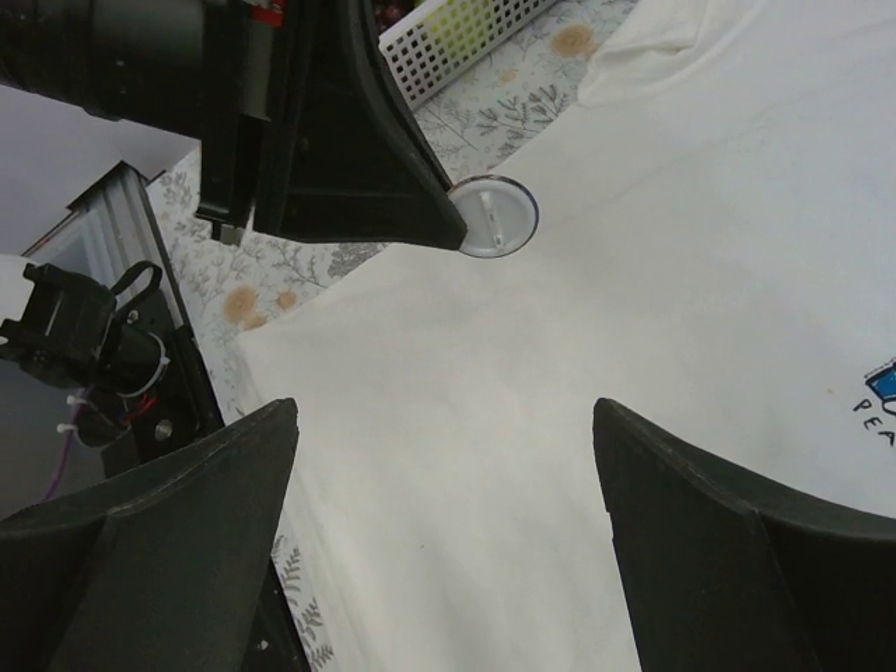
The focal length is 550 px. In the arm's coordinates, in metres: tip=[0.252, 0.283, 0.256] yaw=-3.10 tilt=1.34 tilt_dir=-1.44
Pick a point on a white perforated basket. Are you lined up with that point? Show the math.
White perforated basket: at (443, 35)
Spot straight below the gripper: (575, 526)
Error right in the image ≈ -0.065 m
Error up in the image ≈ 0.408 m
Image right, in the arm's axes = (cos(yaw), sin(yaw)) = (cos(-3.10), sin(-3.10)) = (-0.999, -0.042)
Image up, in the arm's axes = (-sin(yaw), cos(yaw)) = (0.042, -0.999)
Move = error right × image right + error up × image up = -0.065 × (-0.999, -0.042) + 0.408 × (0.042, -0.999) = (0.082, -0.405) m
Goal = tip + move = (0.252, 0.283) + (0.082, -0.405) = (0.334, -0.122) m
Distance to move = √(0.082² + (-0.405)²) = 0.413 m
Lined up (within 0.02 m)? 0.413 ≥ 0.02, so no
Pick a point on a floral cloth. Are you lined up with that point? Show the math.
Floral cloth: at (518, 90)
Spot straight below the gripper: (575, 526)
Error right in the image ≈ -0.013 m
Error up in the image ≈ 0.390 m
Image right, in the arm's axes = (cos(yaw), sin(yaw)) = (cos(-3.10), sin(-3.10)) = (-0.999, -0.042)
Image up, in the arm's axes = (-sin(yaw), cos(yaw)) = (0.042, -0.999)
Move = error right × image right + error up × image up = -0.013 × (-0.999, -0.042) + 0.390 × (0.042, -0.999) = (0.029, -0.389) m
Goal = tip + move = (0.252, 0.283) + (0.029, -0.389) = (0.281, -0.106) m
Distance to move = √(0.029² + (-0.389)²) = 0.390 m
Lined up (within 0.02 m)? 0.390 ≥ 0.02, so no
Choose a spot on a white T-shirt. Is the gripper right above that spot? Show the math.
White T-shirt: at (704, 276)
Spot straight below the gripper: (575, 526)
Error right in the image ≈ 0.106 m
Error up in the image ≈ 0.162 m
Image right, in the arm's axes = (cos(yaw), sin(yaw)) = (cos(-3.10), sin(-3.10)) = (-0.999, -0.042)
Image up, in the arm's axes = (-sin(yaw), cos(yaw)) = (0.042, -0.999)
Move = error right × image right + error up × image up = 0.106 × (-0.999, -0.042) + 0.162 × (0.042, -0.999) = (-0.099, -0.166) m
Goal = tip + move = (0.252, 0.283) + (-0.099, -0.166) = (0.153, 0.117) m
Distance to move = √((-0.099)² + (-0.166)²) = 0.193 m
Lined up (within 0.02 m)? 0.193 ≥ 0.02, so no
